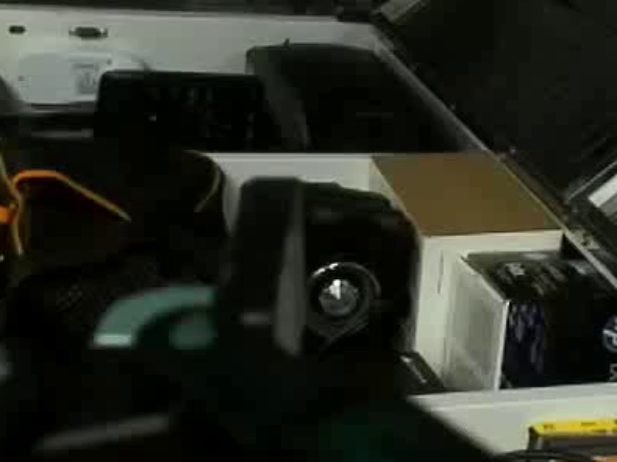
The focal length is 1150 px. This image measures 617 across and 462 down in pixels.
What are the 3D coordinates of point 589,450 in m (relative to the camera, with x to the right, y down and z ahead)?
(0.156, 0.121, 0.630)

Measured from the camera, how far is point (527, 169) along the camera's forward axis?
0.844 m

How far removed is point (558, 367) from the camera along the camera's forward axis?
2.442ft

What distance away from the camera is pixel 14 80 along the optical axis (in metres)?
1.121

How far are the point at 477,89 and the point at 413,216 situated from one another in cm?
20.7

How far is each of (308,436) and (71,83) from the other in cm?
106.3

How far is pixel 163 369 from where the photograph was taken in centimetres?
11.2

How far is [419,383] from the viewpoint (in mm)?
802

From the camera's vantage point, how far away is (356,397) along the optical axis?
98 millimetres

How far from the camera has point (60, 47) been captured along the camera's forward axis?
1111mm

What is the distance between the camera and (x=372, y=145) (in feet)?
3.133

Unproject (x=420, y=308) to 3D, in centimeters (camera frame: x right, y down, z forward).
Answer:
(8.0, 5.4, 80.5)

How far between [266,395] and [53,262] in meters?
0.600

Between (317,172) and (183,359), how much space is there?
30.47 inches

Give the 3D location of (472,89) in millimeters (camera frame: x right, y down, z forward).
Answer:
(141, -121, 967)

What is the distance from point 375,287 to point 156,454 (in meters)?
0.680

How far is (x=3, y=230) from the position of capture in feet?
2.408
